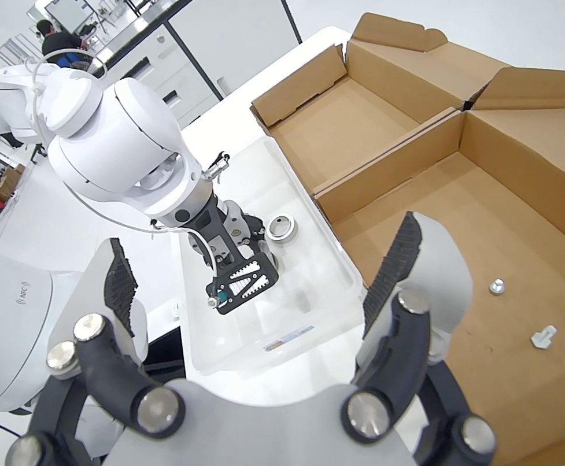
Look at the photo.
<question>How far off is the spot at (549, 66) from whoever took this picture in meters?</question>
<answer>1.15 m</answer>
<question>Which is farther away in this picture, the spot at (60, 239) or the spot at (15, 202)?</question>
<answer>the spot at (15, 202)</answer>
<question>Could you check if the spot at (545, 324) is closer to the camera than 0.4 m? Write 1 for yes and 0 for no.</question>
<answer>1</answer>
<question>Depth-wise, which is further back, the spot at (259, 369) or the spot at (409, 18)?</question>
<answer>the spot at (409, 18)</answer>
